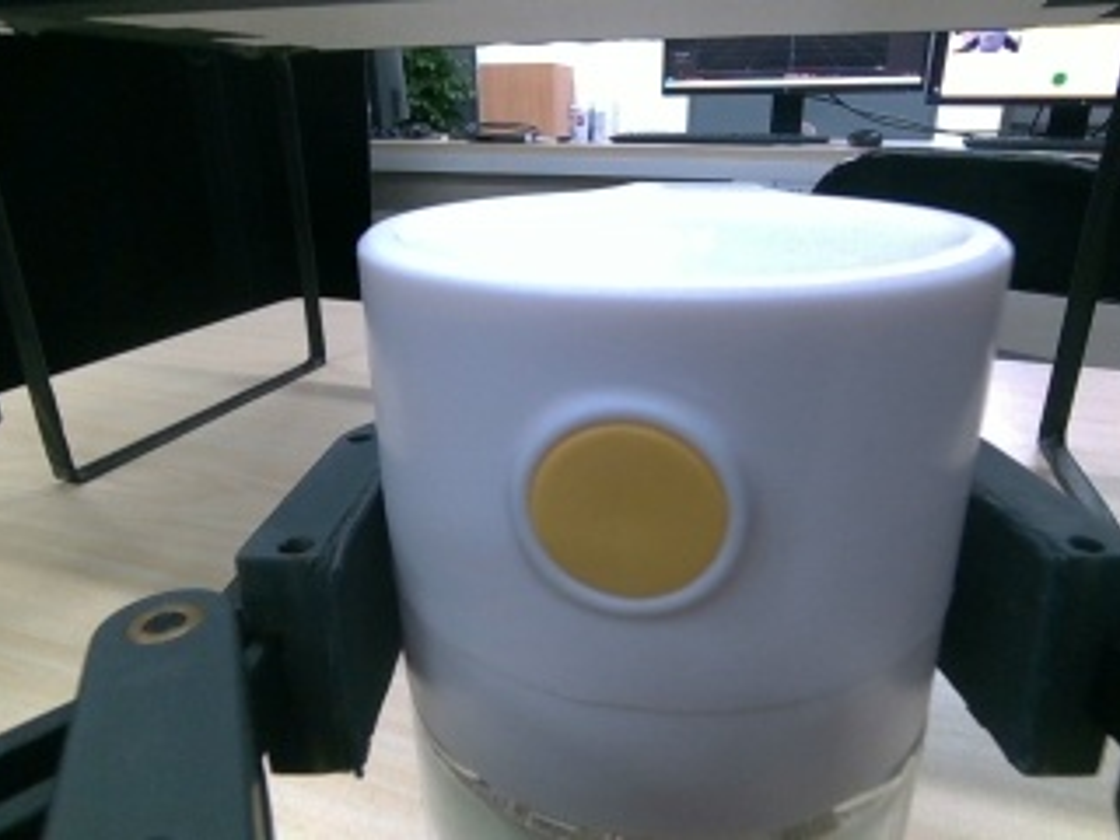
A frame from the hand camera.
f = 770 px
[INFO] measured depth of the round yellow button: 2.3 inches
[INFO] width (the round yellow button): 0.6 inches
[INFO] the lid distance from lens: 2.1 inches
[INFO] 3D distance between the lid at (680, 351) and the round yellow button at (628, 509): 0.5 inches
